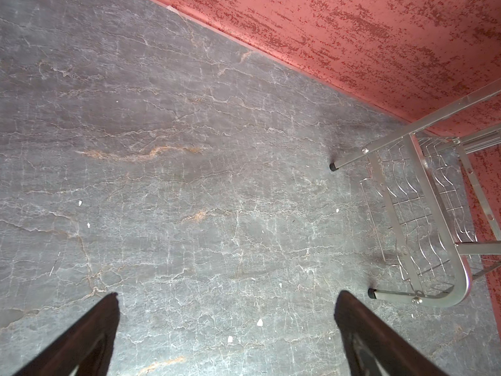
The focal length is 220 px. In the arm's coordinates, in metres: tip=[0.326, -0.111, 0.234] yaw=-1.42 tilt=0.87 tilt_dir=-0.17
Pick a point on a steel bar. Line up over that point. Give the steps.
Steel bar: at (473, 97)
Going straight down, the gripper lands at: (169, 276)
Error right in the image ≈ 0.303 m
Error up in the image ≈ 0.183 m
Image right, in the arm's axes = (cos(yaw), sin(yaw)) = (cos(-1.42), sin(-1.42)) = (0.150, -0.989)
Image up, in the arm's axes = (-sin(yaw), cos(yaw)) = (0.989, 0.150)
Move = error right · image right + error up · image up = 0.303 · (0.150, -0.989) + 0.183 · (0.989, 0.150) = (0.226, -0.272) m
Goal = tip + move = (0.326, -0.111) + (0.226, -0.272) = (0.552, -0.383) m
Length of the move = √(0.226² + (-0.272)²) = 0.354 m
Lined up to begin with (within 0.02 m)? 0.354 ≥ 0.02, so no
